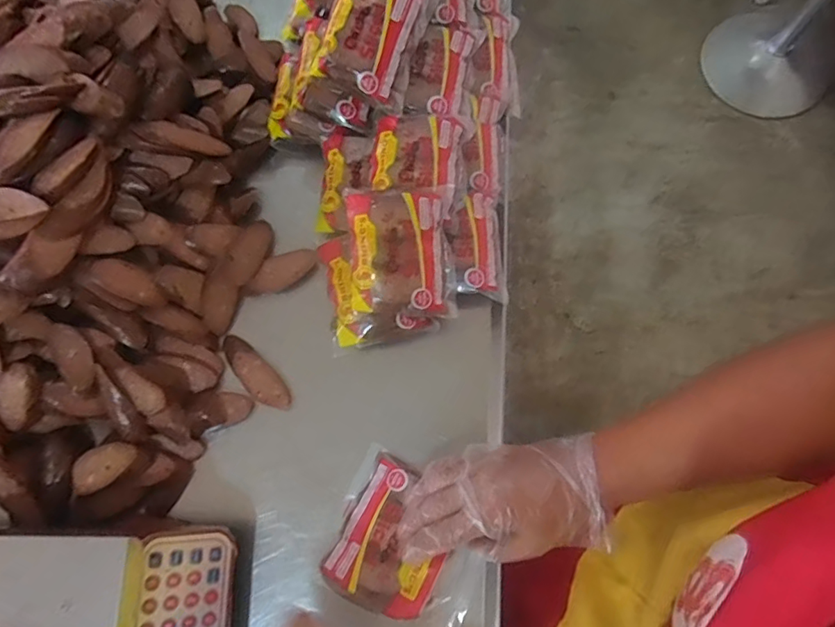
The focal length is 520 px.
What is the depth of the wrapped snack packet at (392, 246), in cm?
56.2
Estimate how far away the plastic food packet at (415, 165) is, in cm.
59.0
